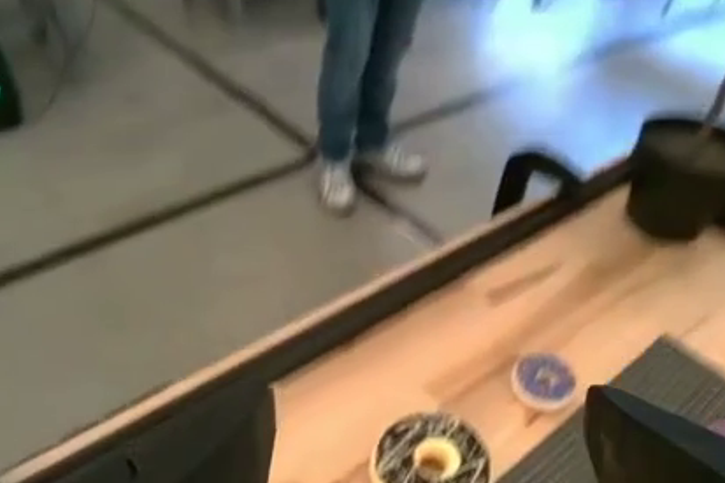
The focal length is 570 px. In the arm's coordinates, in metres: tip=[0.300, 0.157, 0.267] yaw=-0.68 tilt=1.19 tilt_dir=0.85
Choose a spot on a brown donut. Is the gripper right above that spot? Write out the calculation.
Brown donut: pixel (430, 469)
Going straight down, the gripper lands: below the image
Gap right in the image ≈ 0.043 m
Gap up in the image ≈ 0.148 m
Image right, in the arm's axes = (cos(yaw), sin(yaw)) = (cos(-0.68), sin(-0.68)) = (0.778, -0.629)
Image up, in the arm's axes = (-sin(yaw), cos(yaw)) = (0.629, 0.778)
Move = gap right · image right + gap up · image up = 0.043 · (0.778, -0.629) + 0.148 · (0.629, 0.778) = (0.127, 0.088) m
Goal = tip + move = (0.300, 0.157) + (0.127, 0.088) = (0.427, 0.245) m
Distance to move = √(0.127² + 0.088²) = 0.155 m
Lined up (within 0.02 m)? 0.155 ≥ 0.02, so no
